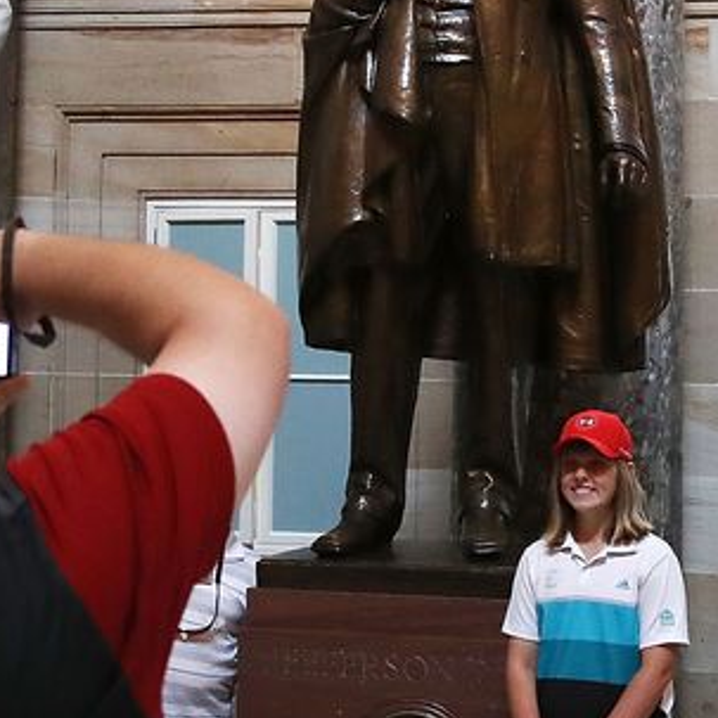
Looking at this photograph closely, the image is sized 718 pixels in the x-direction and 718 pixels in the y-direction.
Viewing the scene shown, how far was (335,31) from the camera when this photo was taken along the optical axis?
4517 mm

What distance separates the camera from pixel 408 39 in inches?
174

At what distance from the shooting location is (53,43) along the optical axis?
7.98m

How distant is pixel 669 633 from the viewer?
3.82m

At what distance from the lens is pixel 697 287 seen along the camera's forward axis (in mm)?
7162

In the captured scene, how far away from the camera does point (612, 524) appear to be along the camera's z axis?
3.99 meters

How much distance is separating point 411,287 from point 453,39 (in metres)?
0.65

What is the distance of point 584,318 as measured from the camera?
4.49 meters

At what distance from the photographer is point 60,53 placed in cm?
798

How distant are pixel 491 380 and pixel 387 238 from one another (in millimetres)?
471

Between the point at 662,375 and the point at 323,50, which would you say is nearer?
the point at 323,50

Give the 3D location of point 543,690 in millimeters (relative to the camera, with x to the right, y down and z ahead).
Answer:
(407, 731, 3892)

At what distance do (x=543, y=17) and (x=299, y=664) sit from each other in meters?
1.72

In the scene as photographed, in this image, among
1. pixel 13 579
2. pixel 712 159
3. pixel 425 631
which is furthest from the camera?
pixel 712 159

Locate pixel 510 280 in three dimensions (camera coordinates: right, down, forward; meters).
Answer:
(0.39, -0.20, 4.57)

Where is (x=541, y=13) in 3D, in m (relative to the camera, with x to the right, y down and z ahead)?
(0.46, -0.86, 4.48)

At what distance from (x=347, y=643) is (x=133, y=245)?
3017 mm

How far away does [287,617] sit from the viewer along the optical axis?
4342mm

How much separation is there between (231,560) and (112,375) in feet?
10.9

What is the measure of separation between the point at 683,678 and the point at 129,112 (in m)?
3.41

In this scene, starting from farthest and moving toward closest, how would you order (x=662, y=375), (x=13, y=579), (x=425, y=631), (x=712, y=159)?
(x=712, y=159)
(x=662, y=375)
(x=425, y=631)
(x=13, y=579)

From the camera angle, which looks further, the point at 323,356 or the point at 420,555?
the point at 323,356
